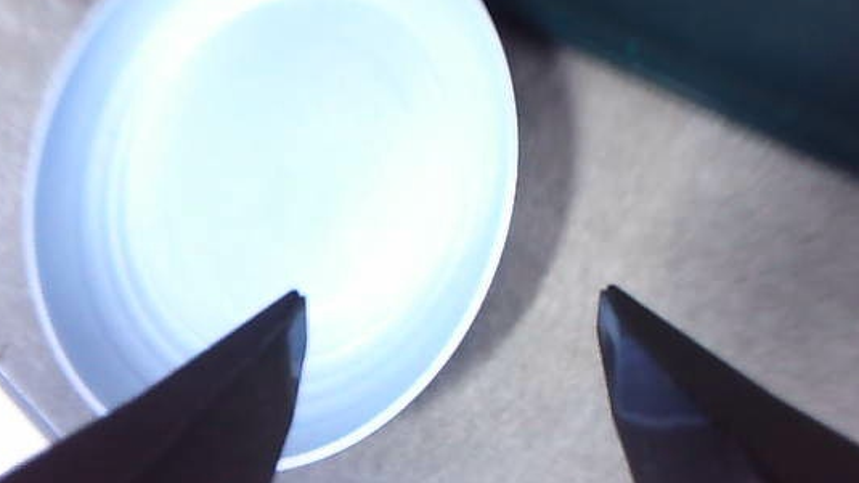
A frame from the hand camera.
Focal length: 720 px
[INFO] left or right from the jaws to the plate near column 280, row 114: Left
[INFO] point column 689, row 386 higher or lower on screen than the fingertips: Lower
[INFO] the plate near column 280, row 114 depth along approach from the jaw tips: 0.159 metres
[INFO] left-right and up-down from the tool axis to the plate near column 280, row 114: Left: 0.066 metres, then down: 0.020 metres
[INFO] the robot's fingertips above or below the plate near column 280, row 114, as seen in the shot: Below
